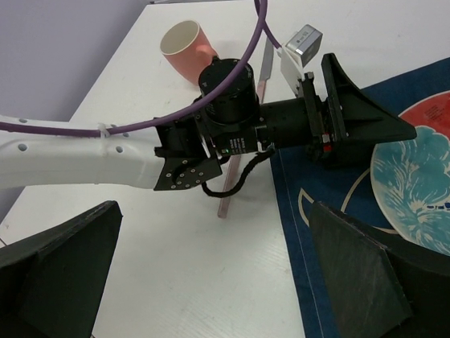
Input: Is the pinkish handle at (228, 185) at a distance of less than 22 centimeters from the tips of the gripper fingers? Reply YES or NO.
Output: NO
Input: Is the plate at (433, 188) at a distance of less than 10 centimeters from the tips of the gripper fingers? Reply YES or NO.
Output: NO
